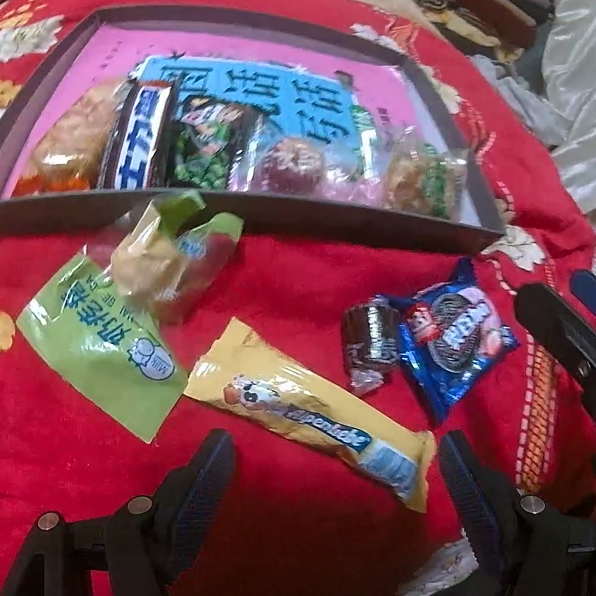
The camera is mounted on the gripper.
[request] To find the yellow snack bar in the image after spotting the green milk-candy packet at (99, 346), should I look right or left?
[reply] right
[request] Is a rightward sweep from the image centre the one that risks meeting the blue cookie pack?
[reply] yes
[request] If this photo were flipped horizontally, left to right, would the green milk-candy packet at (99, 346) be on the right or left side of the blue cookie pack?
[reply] right
